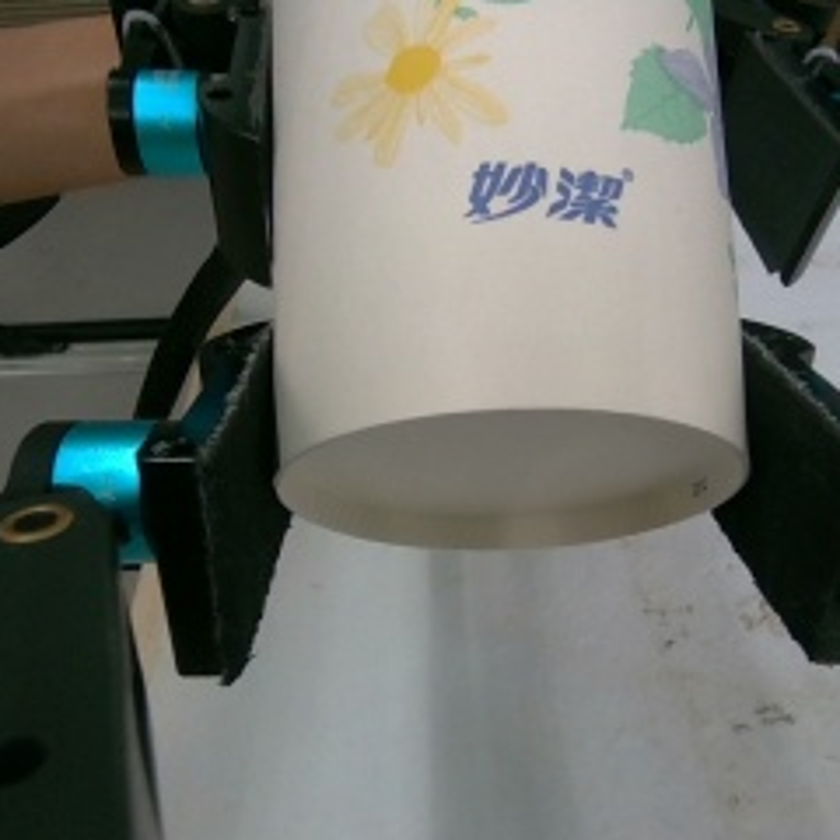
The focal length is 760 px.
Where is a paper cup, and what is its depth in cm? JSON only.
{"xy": [505, 278], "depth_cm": 7.4}
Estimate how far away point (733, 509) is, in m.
0.10
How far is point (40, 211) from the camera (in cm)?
42.0
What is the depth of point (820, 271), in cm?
36.3
